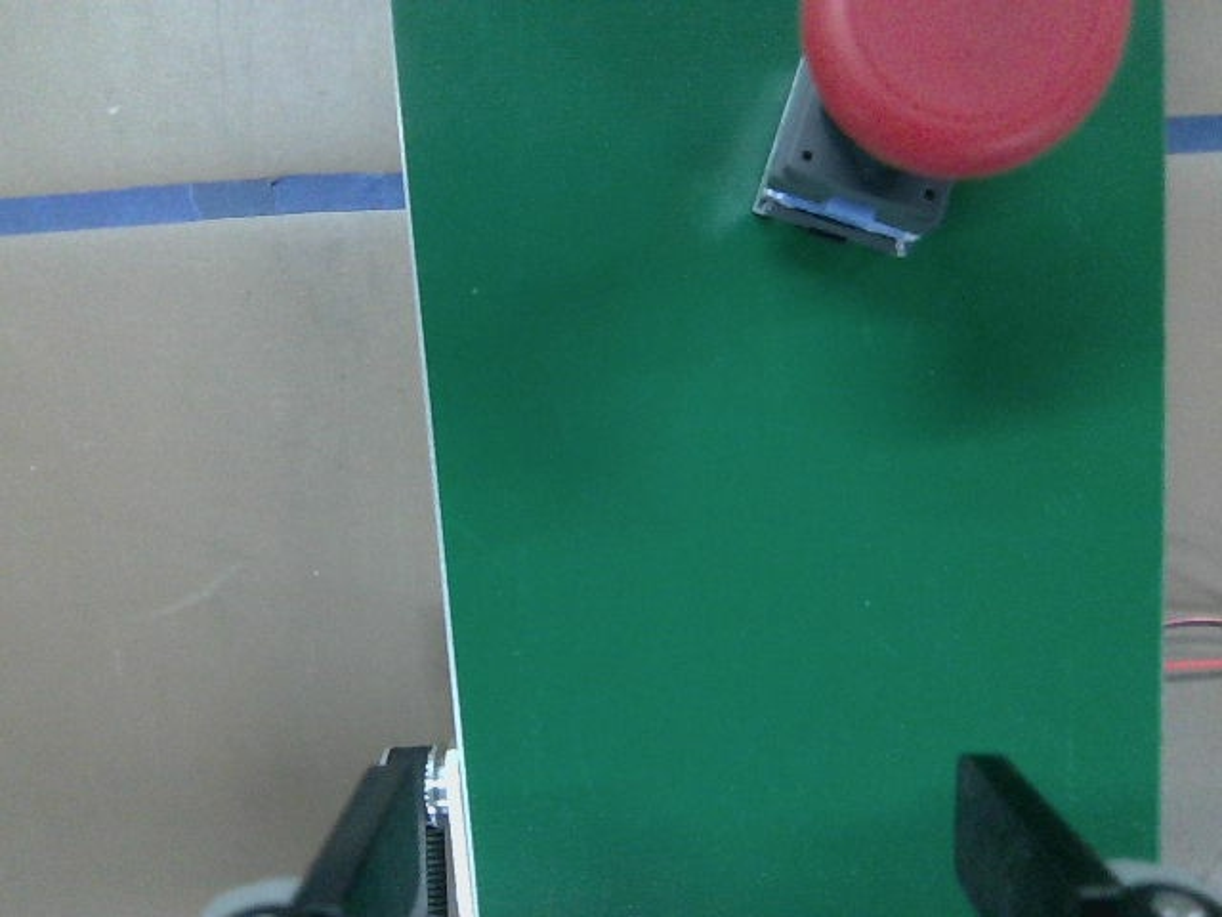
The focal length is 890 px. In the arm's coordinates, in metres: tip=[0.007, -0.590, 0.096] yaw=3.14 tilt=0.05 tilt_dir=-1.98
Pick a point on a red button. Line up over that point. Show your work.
Red button: pixel (948, 86)
Going straight down, the gripper lands at: (668, 721)
Error right in the image: about 0.035 m
Error up in the image: about 0.109 m
Image right, in the arm's axes = (cos(yaw), sin(yaw)) = (cos(3.14), sin(3.14)) = (-1.000, 0.002)
Image up, in the arm's axes = (-sin(yaw), cos(yaw)) = (-0.002, -1.000)
Move = error right * image right + error up * image up = 0.035 * (-1.000, 0.002) + 0.109 * (-0.002, -1.000) = (-0.035, -0.109) m
Target = tip + move = (0.007, -0.590) + (-0.035, -0.109) = (-0.028, -0.699) m
Length of the move = sqrt((-0.035)^2 + (-0.109)^2) = 0.114 m
Lined up before the move (within 0.02 m)? 0.114 >= 0.02, so no
